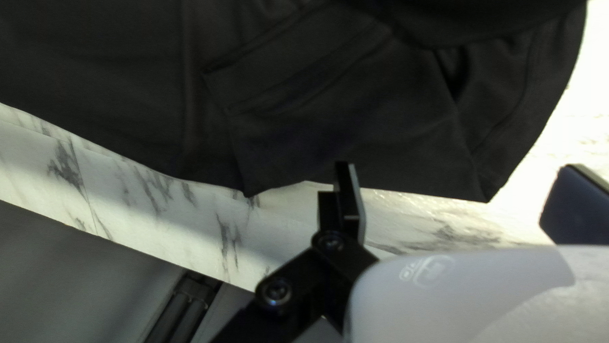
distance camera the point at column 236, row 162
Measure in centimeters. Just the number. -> 32.2
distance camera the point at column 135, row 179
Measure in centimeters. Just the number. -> 38.3
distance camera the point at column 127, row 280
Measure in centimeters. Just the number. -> 45.9
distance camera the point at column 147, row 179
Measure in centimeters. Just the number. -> 37.8
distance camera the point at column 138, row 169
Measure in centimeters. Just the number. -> 37.2
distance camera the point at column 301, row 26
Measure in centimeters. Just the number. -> 23.8
